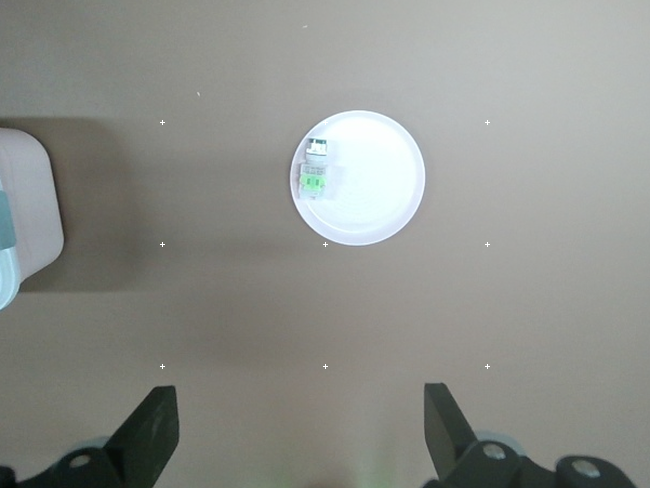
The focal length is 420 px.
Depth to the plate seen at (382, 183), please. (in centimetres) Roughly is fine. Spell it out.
Fifty-nine centimetres
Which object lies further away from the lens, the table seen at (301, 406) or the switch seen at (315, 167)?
The table
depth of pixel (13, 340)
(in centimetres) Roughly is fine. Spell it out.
Sixty-seven centimetres
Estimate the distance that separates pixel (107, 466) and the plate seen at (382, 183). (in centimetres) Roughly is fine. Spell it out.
Fifty-two centimetres
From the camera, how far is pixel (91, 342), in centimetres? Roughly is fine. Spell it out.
Sixty-seven centimetres
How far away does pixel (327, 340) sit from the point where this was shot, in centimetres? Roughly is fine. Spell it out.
Sixty-six centimetres
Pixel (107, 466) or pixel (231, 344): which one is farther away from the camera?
Pixel (231, 344)
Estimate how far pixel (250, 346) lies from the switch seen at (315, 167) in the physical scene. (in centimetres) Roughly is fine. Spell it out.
Thirty centimetres
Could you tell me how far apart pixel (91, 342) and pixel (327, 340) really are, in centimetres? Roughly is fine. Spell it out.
Thirty-eight centimetres
